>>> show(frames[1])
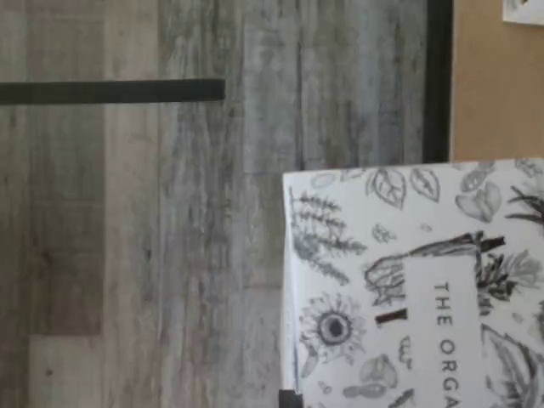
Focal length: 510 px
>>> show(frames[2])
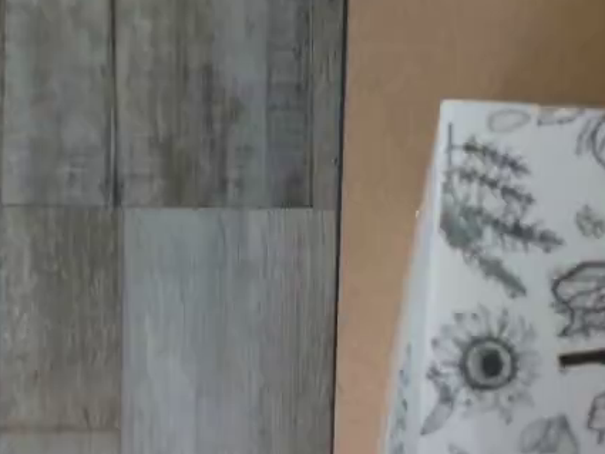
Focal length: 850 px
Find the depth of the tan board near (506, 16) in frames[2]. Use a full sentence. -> The camera is separated from the tan board near (506, 16) in frames[2] by 0.296 m.
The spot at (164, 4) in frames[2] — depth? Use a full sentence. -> In camera coordinates, the spot at (164, 4) in frames[2] has a depth of 0.385 m.
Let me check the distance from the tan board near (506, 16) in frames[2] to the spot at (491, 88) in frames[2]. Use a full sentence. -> The distance from the tan board near (506, 16) in frames[2] to the spot at (491, 88) in frames[2] is 0.025 m.
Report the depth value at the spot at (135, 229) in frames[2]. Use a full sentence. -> The z-distance from the camera to the spot at (135, 229) in frames[2] is 0.380 m.
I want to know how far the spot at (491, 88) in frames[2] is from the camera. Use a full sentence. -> The camera is separated from the spot at (491, 88) in frames[2] by 0.295 m.
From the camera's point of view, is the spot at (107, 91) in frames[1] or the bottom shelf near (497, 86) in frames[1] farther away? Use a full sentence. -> In terms of distance to the camera, between the bottom shelf near (497, 86) in frames[1] and the spot at (107, 91) in frames[1] the larger belongs to the spot at (107, 91) in frames[1].
